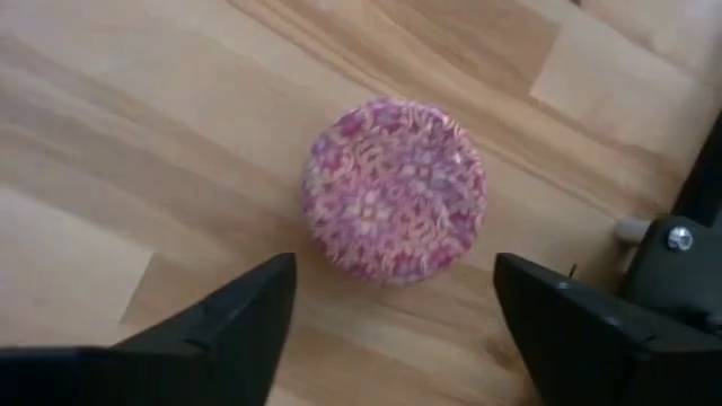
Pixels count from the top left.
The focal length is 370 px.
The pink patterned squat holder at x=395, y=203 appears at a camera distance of 11.6 cm.
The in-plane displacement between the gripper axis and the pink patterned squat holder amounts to 0.2 cm left and 1.5 cm up.
